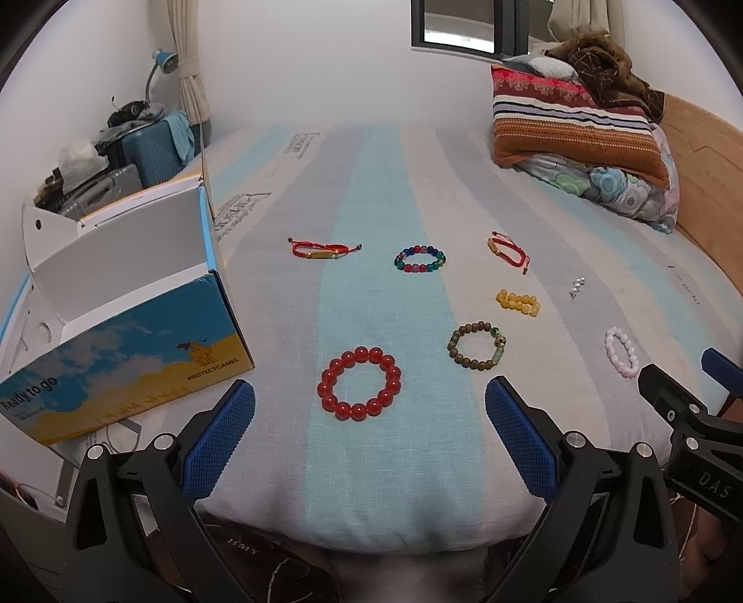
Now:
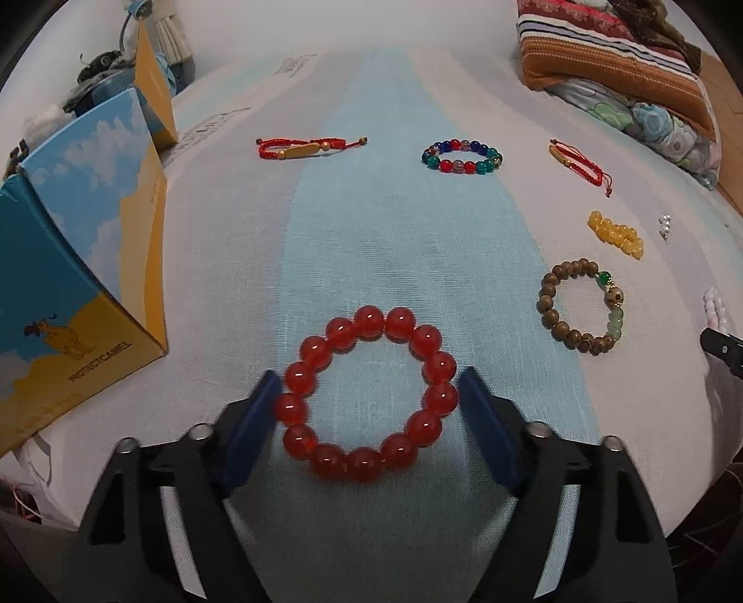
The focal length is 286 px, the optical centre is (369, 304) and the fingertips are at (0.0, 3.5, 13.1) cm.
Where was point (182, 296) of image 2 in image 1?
[261, 337]
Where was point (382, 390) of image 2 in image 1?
[367, 383]
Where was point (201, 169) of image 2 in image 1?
[250, 254]
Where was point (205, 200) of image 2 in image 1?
[262, 280]
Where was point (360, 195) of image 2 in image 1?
[357, 288]
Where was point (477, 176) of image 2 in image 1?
[426, 274]
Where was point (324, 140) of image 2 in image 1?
[335, 246]
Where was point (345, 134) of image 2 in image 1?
[347, 239]
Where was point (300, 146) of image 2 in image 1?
[320, 250]
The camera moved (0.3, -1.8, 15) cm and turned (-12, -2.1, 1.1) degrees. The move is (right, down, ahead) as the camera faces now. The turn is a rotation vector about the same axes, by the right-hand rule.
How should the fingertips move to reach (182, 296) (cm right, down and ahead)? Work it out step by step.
Same point in image 1: (261, 337)
Lens distortion: too large to triangulate
Depth by eye ≈ 14.1 cm
Right of the camera ≈ -10.9 cm
Down from the camera ≈ -0.5 cm
From the fingertips = (right, down, depth) - fingertips = (-10.9, -0.5, 14.1) - (0.0, 3.5, 13.1) = (-10.9, -4.0, 1.0) cm
Would closing now pinch that exact spot? no
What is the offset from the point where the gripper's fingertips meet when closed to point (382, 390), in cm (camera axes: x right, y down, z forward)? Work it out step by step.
Same point in image 1: (367, 383)
Lens distortion: small
Corrected for the turn = (367, 383) rotated by (12, 2.1, -1.1) degrees = (378, 321)
Disparity in y = 321 - 390 = -69 px
Pixels from centre = 321 - 304 = 17 px
Depth = (focal length * move down - pixels from centre * move ahead) / disparity = (286 * (-1.8) - 17 * 15) / (-69) = (-514.8 - 255) / (-69) = -769.8 / (-69) = 11.2 cm
Right of the camera = (x - centre x) * depth / focal length = (382 - 369) * 11.2 / 286 = 0.5 cm
Down from the camera = (y - centre y) * depth / focal length = (390 - 304) * 11.2 / 286 = 3.4 cm
From the fingertips = (right, down, depth) - fingertips = (0.5, 3.4, 11.2) - (0.0, 3.5, 13.1) = (0.5, -0.1, -1.9) cm
Would closing now pinch that exact spot? yes
